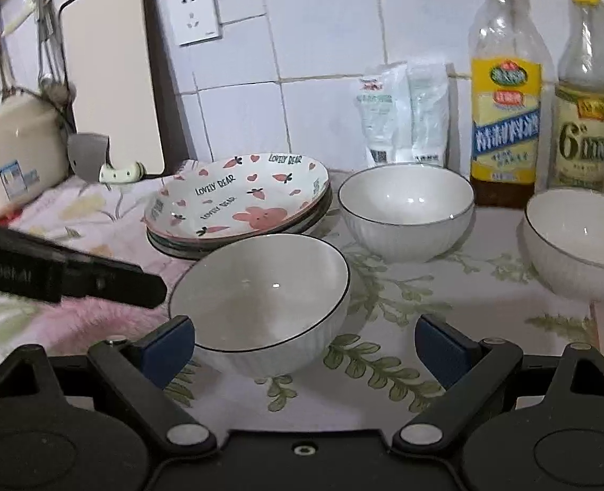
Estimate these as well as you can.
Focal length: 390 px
The camera sees the surface at column 200, row 360 at a depth of 11.0 inches.
The surface at column 538, row 333 has a depth from the camera of 9.7 inches.
The camera sees the surface at column 523, row 442 at a depth of 2.0 inches.
Along the camera's viewing axis, the surface at column 358, row 120 is 19.2 inches out.
